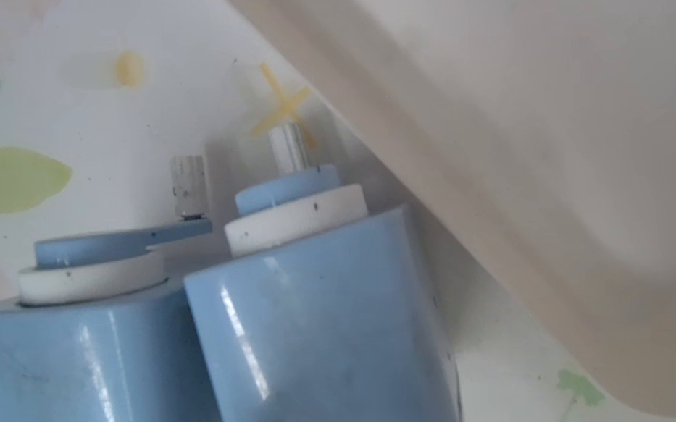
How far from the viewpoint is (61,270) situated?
0.393 ft

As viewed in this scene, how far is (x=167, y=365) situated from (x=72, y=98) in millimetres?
120

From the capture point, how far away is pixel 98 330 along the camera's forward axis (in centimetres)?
11.5

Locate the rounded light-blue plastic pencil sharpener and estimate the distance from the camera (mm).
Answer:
[324,368], 107 mm

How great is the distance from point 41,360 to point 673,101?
0.632ft

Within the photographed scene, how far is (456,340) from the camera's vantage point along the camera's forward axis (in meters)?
0.174

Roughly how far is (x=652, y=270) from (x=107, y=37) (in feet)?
0.687

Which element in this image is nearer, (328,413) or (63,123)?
(328,413)

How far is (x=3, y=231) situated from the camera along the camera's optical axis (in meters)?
0.205

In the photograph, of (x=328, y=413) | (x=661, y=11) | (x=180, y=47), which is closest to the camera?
(x=328, y=413)

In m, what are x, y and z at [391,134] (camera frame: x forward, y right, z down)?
(0.171, 0.019, -0.024)

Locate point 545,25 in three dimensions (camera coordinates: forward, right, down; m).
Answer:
(0.158, 0.068, -0.056)

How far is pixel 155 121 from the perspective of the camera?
18.8 centimetres

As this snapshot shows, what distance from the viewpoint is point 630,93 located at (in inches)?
6.09

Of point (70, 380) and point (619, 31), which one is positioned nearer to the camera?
point (70, 380)

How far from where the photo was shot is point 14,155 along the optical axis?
0.658 feet

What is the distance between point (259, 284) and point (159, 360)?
0.034 m

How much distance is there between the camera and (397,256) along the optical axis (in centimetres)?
10.9

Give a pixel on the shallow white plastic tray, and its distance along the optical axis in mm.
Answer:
(656, 83), 153 mm
